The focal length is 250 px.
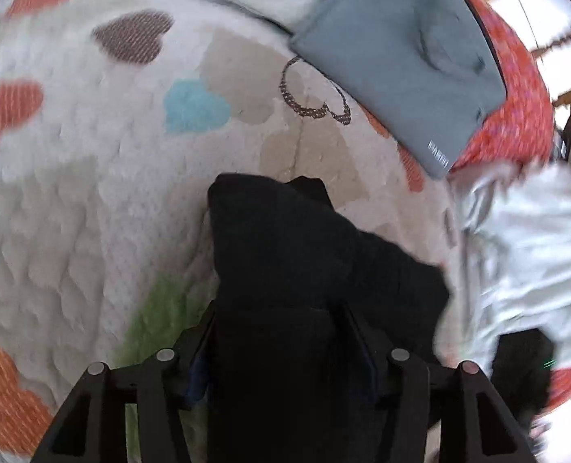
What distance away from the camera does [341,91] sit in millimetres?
287

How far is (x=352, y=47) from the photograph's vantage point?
0.806 ft

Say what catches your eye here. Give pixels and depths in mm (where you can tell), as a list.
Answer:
- flat grey case [398, 57]: 258 mm
- red patterned cloth [520, 101]
- black pants [284, 243]: 117 mm
- pale garment [548, 243]

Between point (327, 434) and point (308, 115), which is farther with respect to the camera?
point (308, 115)

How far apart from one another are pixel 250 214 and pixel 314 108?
0.560 ft

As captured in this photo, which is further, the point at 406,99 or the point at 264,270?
the point at 406,99

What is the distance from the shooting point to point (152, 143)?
0.430 feet

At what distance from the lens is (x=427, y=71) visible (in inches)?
10.78

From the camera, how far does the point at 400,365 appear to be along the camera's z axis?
0.224 ft

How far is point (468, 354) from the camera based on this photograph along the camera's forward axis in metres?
0.382

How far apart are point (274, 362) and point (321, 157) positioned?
0.175 m

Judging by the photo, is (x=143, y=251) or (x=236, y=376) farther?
(x=143, y=251)

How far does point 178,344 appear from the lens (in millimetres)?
82

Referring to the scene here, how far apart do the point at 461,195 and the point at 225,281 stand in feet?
2.044

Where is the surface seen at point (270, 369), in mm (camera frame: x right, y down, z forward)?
(-6, 55, 89)

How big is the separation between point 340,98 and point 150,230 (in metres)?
0.269

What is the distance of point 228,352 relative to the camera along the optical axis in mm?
91

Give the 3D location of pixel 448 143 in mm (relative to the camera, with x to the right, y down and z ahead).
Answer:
(300, -165, 369)
